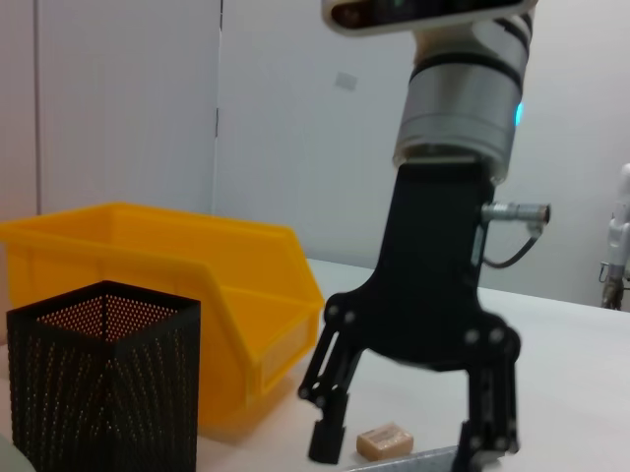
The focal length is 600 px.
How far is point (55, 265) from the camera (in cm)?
42.2
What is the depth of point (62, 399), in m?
0.296
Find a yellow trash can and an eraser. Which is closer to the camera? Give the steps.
Yellow trash can: pixel (246, 269), depth ≈ 50.9 cm
Eraser: pixel (388, 442), depth ≈ 38.8 cm
Comparison: 38.8 < 50.9
Closer to the camera: eraser
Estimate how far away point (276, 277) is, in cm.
50.1
